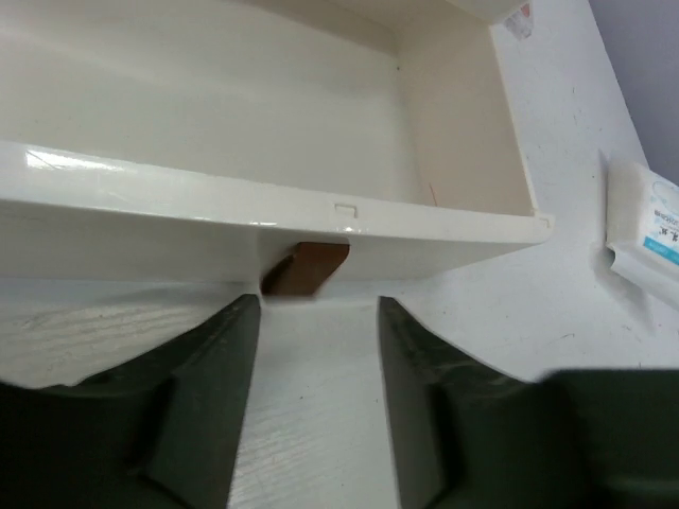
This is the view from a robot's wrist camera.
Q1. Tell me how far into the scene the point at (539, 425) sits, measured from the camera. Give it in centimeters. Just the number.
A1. 3.8

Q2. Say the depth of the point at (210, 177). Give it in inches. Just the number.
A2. 4.3

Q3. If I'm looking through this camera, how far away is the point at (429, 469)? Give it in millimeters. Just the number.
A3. 67

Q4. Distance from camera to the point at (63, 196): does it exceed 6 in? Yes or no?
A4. no

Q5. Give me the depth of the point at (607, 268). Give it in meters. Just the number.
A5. 0.405

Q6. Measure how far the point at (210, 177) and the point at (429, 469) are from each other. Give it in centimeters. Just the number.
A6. 8.4

